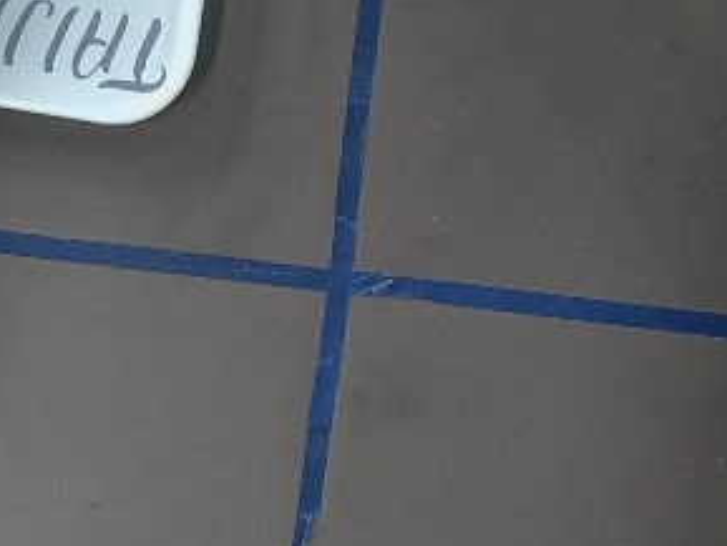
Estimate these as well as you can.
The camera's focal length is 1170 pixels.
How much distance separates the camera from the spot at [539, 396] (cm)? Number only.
50.7
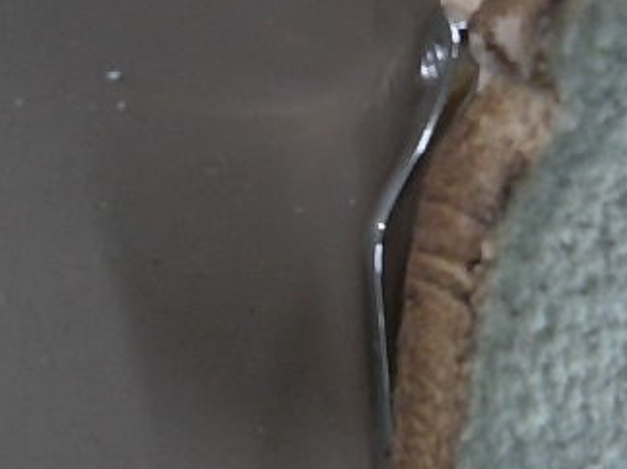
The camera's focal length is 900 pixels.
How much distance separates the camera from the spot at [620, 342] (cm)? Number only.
13.5
